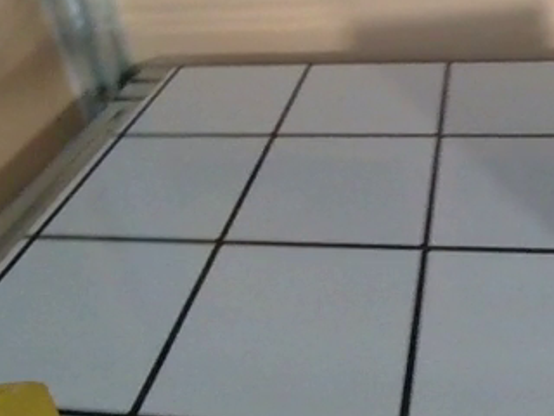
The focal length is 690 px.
### How far is point [201, 266] from where the picture was taken (cm)? Return JSON.
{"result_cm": 32.8}

### In three-dimensional space, how far apart are point [135, 49] and point [219, 357] (cm)? Return JSON.
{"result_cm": 35.3}

### How much depth separates point [141, 278] from point [135, 130] (cm)? Return JSON.
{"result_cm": 12.0}

### Estimate the real-world distance between point [141, 278] and point [201, 266]. [cm] Return JSON.
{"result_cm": 2.8}

### What depth would a depth sensor at the camera report for point [182, 51] (cm)? Return JSON.
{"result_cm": 55.5}

### Give me the direct distance from point [135, 130] to point [182, 51]. [cm] Return JSON.
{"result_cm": 13.1}

### Point [219, 357] vs point [341, 96]: is the first one nearer the camera? Return JSON.
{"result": true}

### is the camera less than 120 centimeters away from point [135, 49]
Return JSON.
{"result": true}

